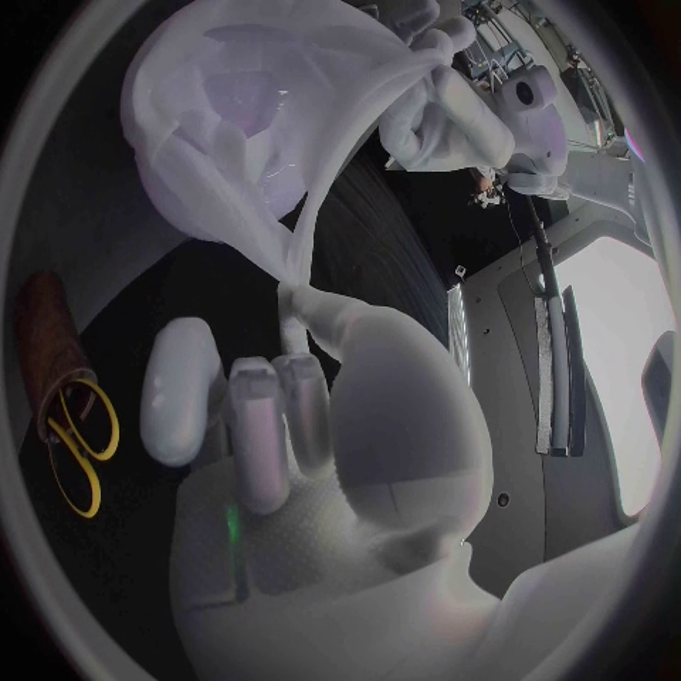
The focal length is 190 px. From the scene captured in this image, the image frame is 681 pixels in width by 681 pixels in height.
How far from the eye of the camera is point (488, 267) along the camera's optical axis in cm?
229.7

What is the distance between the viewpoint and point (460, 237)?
2255 millimetres

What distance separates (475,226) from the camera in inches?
80.98

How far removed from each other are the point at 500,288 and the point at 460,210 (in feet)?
3.180

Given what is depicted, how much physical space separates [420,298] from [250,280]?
1534mm

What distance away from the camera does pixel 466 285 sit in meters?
2.528

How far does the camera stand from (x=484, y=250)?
2.190m

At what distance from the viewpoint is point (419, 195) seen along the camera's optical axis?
6.990ft

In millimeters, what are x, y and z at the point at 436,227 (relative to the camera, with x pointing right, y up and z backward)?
(1386, 1261, -2306)

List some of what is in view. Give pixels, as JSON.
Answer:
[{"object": "balloon", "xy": [243, 97]}, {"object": "brown holder", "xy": [46, 317]}, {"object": "yellow-handled scissors", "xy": [78, 444]}, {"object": "mask", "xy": [295, 271]}]

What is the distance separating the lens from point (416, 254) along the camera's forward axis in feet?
6.670

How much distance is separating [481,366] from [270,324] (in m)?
1.962

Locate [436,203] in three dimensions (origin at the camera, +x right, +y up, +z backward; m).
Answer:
(1.318, 1.455, -2.113)

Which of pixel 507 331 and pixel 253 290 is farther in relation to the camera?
pixel 507 331

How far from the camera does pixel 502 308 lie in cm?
175.6

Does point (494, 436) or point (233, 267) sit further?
point (494, 436)

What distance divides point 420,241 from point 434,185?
654 mm

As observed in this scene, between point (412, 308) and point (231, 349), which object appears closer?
point (231, 349)
